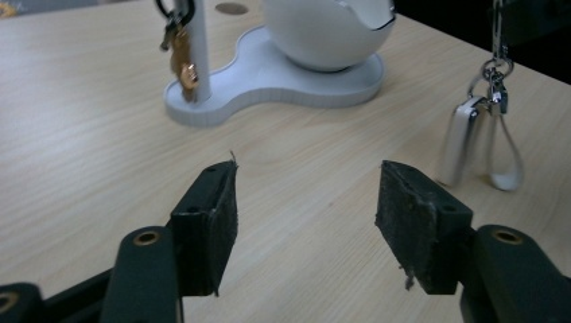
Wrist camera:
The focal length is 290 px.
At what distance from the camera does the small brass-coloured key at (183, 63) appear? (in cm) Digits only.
21.0

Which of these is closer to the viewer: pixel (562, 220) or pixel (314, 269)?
pixel (314, 269)

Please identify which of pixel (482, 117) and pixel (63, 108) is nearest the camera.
pixel (482, 117)

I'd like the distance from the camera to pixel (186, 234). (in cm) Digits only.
7.0

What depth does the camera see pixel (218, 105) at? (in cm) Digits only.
24.5

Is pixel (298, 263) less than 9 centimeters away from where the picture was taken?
No.

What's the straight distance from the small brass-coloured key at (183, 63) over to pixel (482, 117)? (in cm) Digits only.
21.0

